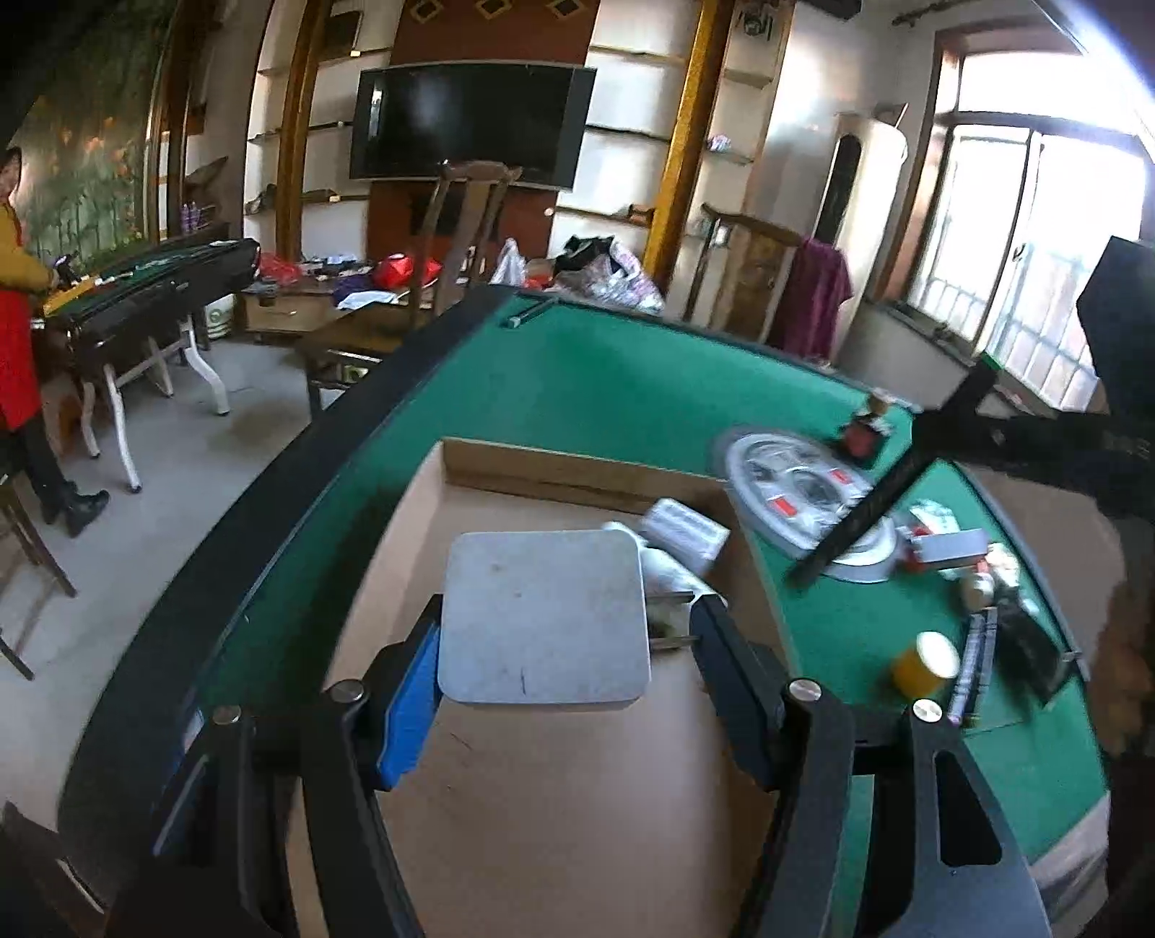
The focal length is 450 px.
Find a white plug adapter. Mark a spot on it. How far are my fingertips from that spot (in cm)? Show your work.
Where the fingertips would meet: at (574, 601), depth ~ 13.1 cm
White plug adapter: at (542, 621), depth ~ 10.1 cm
Ahead = object depth - fingertip depth = 10.1 - 13.1 = -3.0 cm
Right of the fingertips ~ -0.7 cm
Down from the fingertips ~ -0.3 cm
Distance = sqrt(ahead**2 + right**2 + down**2) = sqrt((-3.0)**2 + (-0.7)**2 + (-0.3)**2) = 3.1 cm
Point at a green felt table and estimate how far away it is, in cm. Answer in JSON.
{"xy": [614, 383], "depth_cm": 48.4}
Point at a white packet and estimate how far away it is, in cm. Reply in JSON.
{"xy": [683, 531], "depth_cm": 25.4}
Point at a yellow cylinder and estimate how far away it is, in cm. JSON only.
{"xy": [925, 661], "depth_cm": 20.0}
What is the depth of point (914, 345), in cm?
138.9
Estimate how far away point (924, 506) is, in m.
0.38
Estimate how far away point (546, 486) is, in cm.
30.0
